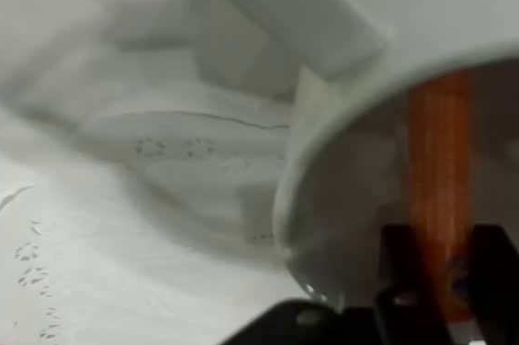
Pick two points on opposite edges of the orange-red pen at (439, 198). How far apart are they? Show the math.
True span ≈ 1.5 cm
Edges: (408, 198), (471, 198)
Span in the image = 471 - 408 = 63 px
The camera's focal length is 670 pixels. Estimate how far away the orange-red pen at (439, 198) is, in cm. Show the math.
Depth = focal length · true span / span in the image = 670 · 1.5 / 63 = 16.0 cm
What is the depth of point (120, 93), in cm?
22.3
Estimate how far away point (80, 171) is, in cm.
24.8
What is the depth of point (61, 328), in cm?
32.2
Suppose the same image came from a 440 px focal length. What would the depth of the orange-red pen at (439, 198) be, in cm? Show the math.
Depth = focal length · true span / span in the image = 440 · 1.5 / 63 = 10.5 cm
